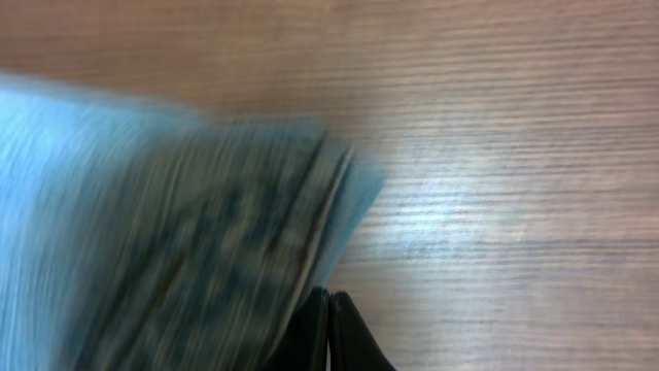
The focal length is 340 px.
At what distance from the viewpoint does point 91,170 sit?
118mm

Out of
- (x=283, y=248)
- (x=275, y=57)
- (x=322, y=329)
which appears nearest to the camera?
(x=322, y=329)

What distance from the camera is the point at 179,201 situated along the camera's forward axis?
0.115m

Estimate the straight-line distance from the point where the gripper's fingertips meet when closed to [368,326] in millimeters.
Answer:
36

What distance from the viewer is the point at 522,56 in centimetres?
12.8

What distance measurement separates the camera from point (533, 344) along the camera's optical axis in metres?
0.120

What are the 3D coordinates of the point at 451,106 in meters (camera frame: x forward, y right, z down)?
(0.128, 0.046, -0.031)

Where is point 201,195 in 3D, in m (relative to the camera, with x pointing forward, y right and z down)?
(0.115, -0.045, 0.003)

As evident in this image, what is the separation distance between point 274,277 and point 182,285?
0.104ft

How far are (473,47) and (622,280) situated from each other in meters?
0.102

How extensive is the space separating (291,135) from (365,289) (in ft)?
0.206

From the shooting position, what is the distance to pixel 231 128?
0.123 metres

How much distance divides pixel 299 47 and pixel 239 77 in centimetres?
2.6

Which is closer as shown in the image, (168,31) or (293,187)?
(293,187)

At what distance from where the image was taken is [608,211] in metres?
0.122

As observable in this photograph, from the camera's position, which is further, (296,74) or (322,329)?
(296,74)

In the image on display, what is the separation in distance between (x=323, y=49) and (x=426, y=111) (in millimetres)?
47

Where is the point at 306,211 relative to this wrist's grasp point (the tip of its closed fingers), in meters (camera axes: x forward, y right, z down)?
(0.016, -0.007, -0.025)

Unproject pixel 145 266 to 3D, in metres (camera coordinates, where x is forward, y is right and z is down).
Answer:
(0.114, -0.063, 0.027)

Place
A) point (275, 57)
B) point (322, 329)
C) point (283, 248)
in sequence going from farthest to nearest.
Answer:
point (275, 57)
point (283, 248)
point (322, 329)

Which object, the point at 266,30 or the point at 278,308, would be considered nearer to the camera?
the point at 278,308

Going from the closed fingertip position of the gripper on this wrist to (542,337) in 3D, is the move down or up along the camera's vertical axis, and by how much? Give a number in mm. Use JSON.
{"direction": "down", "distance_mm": 21}

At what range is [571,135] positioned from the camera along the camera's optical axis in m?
0.125

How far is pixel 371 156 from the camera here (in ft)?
0.419

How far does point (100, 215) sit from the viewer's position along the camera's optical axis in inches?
4.44

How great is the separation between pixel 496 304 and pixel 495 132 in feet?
0.209

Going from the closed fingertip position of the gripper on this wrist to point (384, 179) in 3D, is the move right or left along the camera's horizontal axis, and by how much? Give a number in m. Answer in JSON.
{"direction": "right", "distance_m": 0.021}
